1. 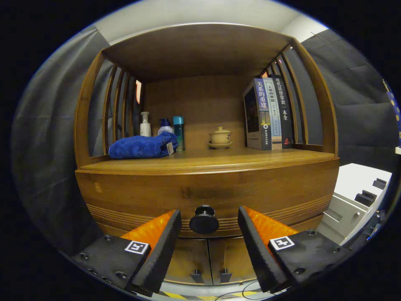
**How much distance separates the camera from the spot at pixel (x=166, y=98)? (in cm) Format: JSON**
{"result_cm": 58.9}

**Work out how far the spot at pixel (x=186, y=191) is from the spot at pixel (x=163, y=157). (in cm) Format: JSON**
{"result_cm": 18.9}

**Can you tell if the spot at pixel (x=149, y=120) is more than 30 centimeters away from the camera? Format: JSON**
{"result": true}

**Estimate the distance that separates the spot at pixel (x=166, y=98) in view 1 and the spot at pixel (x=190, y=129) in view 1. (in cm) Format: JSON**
{"result_cm": 20.9}

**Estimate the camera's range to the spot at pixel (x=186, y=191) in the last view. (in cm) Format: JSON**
{"result_cm": 20.3}

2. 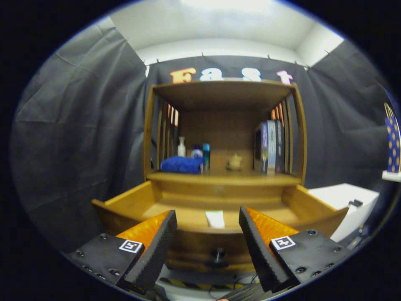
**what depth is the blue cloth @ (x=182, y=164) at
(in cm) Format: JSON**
{"result_cm": 58.1}

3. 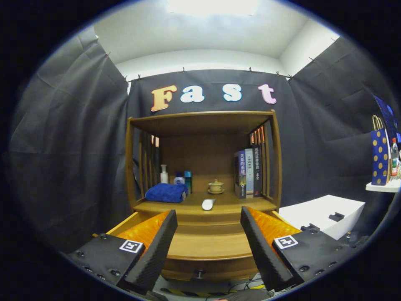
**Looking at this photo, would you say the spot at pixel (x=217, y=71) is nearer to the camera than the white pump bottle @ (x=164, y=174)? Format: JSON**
{"result": false}

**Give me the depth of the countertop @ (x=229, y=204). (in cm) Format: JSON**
{"result_cm": 49.7}

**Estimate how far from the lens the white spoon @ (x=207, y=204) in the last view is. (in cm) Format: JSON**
{"result_cm": 46.7}

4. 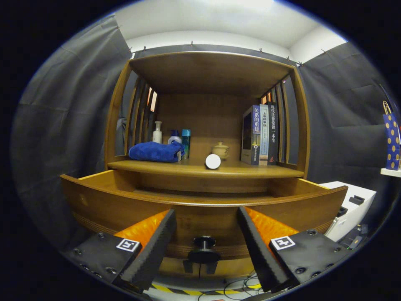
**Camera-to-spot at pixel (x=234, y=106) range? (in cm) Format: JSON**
{"result_cm": 69.2}

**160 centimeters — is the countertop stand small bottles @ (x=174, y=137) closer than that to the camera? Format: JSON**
{"result": true}

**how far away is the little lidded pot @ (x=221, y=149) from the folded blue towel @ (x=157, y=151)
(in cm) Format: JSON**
{"result_cm": 30.2}

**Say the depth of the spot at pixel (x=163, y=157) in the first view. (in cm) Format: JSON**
{"result_cm": 36.7}

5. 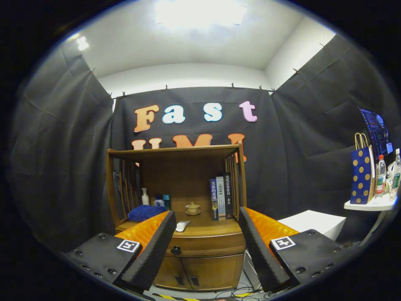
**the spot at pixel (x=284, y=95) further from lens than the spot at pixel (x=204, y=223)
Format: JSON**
{"result": true}

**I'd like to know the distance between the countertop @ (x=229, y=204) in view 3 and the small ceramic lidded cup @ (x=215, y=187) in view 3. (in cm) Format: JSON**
{"result_cm": 18.1}

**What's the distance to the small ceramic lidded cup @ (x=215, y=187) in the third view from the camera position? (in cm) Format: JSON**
{"result_cm": 67.2}

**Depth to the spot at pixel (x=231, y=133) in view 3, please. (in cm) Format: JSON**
{"result_cm": 75.7}

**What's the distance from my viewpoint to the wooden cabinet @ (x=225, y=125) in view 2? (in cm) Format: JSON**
{"result_cm": 81.0}

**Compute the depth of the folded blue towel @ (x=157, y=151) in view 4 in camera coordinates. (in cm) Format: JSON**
{"result_cm": 45.6}

